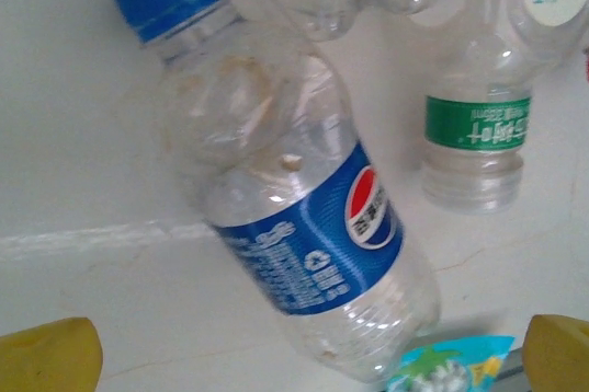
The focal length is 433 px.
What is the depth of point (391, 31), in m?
0.180
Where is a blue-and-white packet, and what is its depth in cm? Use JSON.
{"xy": [439, 388], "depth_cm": 24.5}
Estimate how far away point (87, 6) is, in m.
0.130
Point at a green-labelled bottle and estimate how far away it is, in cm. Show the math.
Position in the image: (475, 125)
Edge pixels: (413, 17), (544, 71)
Span in pixels = sqrt((544 - 413)^2 + (71 - 17)^2) = 142 px
Real span: about 5.8 cm
Distance from the camera = focal length * real span / span in pixels = 433 * 5.8 / 142 = 17.7 cm
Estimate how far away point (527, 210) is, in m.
0.259
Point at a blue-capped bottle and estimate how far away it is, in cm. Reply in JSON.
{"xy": [303, 214], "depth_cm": 12.2}
